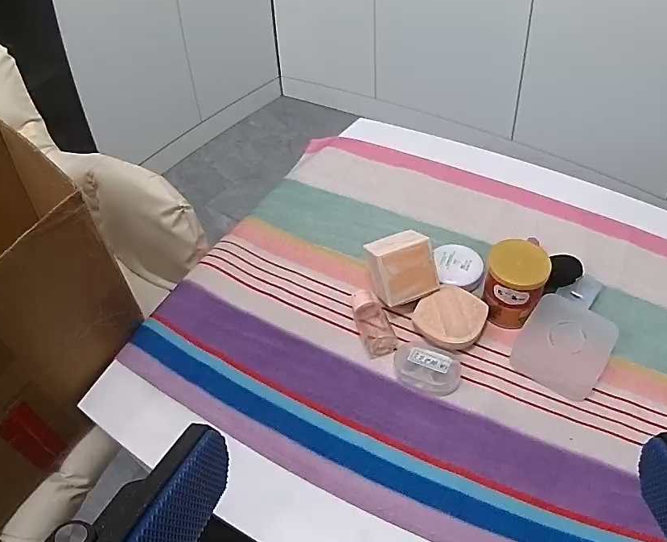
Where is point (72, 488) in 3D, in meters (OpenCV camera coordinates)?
(-0.288, 0.220, 0.438)

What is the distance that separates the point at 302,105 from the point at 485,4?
801 millimetres

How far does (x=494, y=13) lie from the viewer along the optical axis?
1.103 meters

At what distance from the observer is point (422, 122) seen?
148.9 centimetres

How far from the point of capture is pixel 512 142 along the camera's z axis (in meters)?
1.330

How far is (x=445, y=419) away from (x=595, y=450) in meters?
0.128

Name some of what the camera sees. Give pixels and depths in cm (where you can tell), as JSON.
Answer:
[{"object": "flat white tin", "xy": [459, 263], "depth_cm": 47.2}, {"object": "peach compact", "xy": [449, 320], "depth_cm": 42.8}, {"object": "small clear case", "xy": [427, 368]}, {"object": "frosted square container", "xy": [564, 356], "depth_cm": 37.7}, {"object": "striped cloth", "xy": [300, 362], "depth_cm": 43.3}, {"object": "small pink bottle", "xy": [372, 332], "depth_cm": 43.7}]

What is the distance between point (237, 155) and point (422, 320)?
4.096 feet

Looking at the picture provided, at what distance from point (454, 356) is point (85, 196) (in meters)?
0.494

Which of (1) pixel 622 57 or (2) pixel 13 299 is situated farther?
(1) pixel 622 57

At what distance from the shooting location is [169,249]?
54.8 cm

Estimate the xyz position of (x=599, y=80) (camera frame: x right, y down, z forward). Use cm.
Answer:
(63.6, -48.5, 103.1)

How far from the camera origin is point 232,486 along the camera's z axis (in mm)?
360

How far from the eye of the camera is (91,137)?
1250 millimetres

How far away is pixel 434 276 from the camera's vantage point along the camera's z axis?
17.39 inches

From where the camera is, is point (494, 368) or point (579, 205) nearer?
point (494, 368)

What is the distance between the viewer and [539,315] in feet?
1.331
